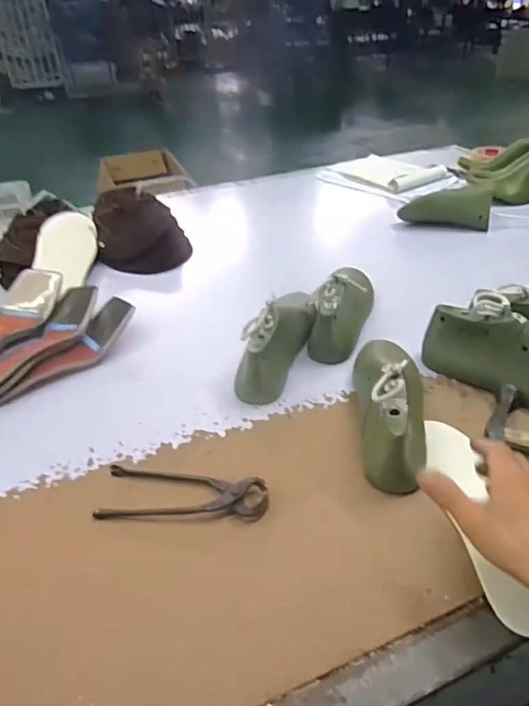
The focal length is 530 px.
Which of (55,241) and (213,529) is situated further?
(55,241)

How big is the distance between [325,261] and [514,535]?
822 mm

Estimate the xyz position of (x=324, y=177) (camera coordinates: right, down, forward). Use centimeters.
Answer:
(15.9, -46.3, 139.4)

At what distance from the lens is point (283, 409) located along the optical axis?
0.64 metres

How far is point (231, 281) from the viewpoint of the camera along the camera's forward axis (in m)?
1.03

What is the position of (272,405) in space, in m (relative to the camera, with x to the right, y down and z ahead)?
(0.010, 0.064, 0.644)

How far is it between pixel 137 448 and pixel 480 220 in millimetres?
812

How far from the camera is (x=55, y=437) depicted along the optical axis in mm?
615

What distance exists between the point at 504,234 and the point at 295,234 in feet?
1.45

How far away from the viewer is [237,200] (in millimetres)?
1325

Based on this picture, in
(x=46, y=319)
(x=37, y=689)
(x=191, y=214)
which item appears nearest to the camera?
(x=37, y=689)

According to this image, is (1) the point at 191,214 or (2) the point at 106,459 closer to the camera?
(2) the point at 106,459

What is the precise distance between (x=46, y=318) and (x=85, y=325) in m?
0.07

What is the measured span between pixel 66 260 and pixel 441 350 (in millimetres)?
656

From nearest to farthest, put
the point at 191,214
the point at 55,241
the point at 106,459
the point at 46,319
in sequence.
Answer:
the point at 106,459 < the point at 46,319 < the point at 55,241 < the point at 191,214

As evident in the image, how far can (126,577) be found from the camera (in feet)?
1.55

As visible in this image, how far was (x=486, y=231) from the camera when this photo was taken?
41.20 inches

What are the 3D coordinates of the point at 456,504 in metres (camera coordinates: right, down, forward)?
(0.148, 0.117, 0.402)

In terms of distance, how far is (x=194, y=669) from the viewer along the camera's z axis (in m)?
0.43

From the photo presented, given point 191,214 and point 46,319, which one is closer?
point 46,319

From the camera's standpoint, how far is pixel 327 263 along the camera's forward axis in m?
1.10

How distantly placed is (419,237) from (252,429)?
67.3 centimetres

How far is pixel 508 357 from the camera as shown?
24.23 inches
